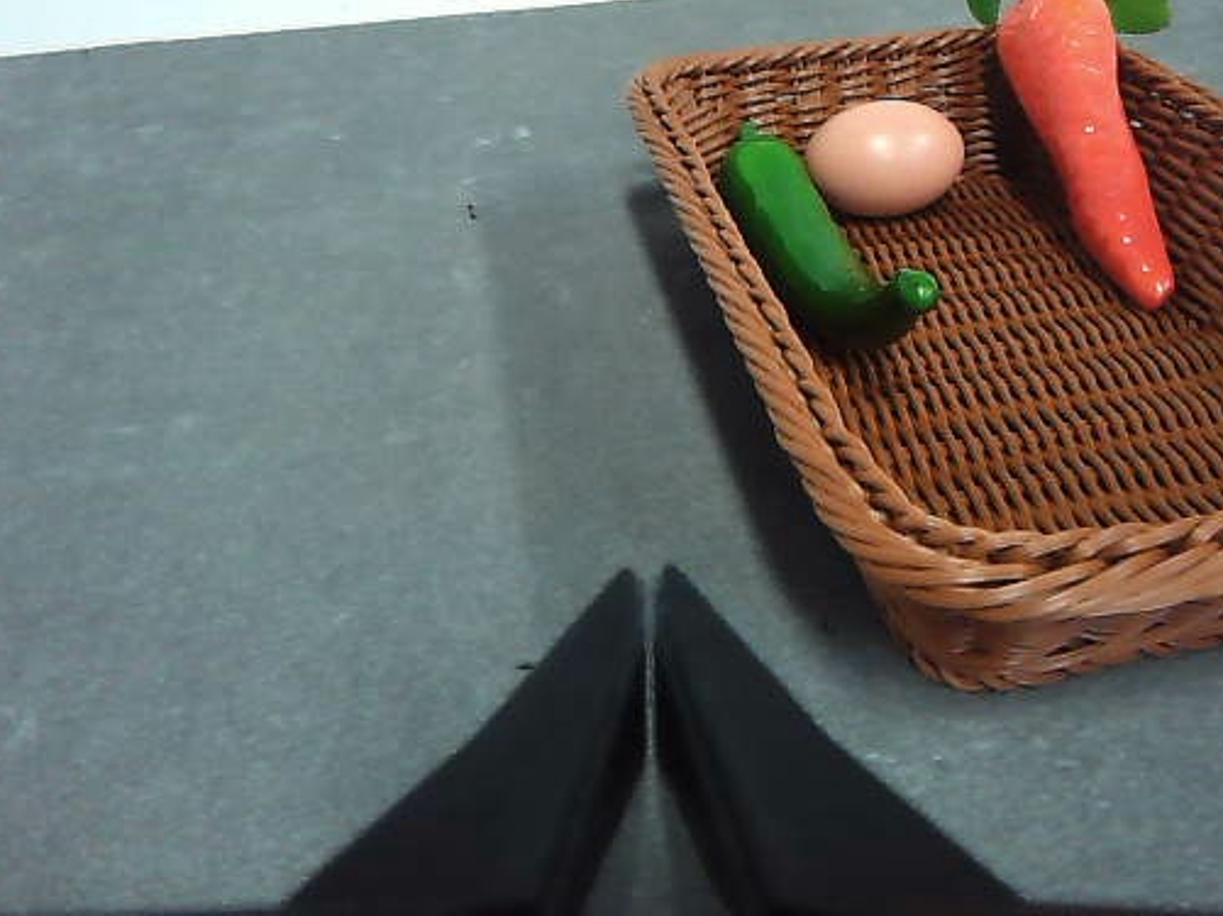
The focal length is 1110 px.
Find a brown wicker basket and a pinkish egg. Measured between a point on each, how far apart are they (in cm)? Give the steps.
Brown wicker basket: at (1067, 482), depth ≈ 30.2 cm
Pinkish egg: at (884, 157), depth ≈ 40.5 cm
Difference across the image ≈ 10.8 cm
Depth difference = 40.5 − 30.2 = 10.3 cm
Total distance = √(difference across the image² + depth difference²) = √(10.8² + 10.3²) = 14.9 cm
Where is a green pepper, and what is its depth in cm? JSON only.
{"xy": [823, 282], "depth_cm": 34.4}
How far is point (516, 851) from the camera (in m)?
0.071
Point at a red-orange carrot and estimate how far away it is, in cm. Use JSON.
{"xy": [1058, 30], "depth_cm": 40.7}
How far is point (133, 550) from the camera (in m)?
0.310
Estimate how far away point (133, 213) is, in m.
0.487
